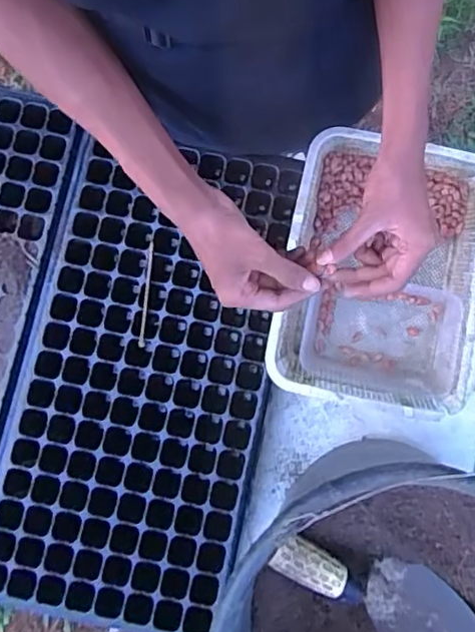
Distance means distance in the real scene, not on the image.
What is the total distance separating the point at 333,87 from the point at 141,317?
13.20 inches

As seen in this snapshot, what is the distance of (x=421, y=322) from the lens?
2.152 feet

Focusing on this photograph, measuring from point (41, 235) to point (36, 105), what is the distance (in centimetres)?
15.2

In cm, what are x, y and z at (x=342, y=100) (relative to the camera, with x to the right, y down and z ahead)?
(10.3, -21.5, 51.0)

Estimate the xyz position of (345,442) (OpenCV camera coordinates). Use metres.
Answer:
(0.130, 0.131, 0.688)

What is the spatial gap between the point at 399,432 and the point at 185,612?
0.286 meters

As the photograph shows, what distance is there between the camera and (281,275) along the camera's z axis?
0.491 m

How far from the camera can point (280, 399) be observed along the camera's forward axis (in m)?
0.696

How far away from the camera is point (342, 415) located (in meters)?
0.685

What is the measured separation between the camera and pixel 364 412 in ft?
2.245

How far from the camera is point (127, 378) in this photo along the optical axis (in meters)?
0.676

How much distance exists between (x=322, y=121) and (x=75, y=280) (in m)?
0.330

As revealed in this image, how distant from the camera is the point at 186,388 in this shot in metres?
0.677

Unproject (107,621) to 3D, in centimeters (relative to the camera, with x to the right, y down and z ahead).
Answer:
(-12.1, 28.9, 69.3)

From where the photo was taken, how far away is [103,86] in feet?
1.369

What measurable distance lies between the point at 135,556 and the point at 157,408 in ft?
0.479

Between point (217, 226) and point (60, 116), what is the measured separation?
0.312 metres

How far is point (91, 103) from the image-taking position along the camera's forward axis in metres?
0.419
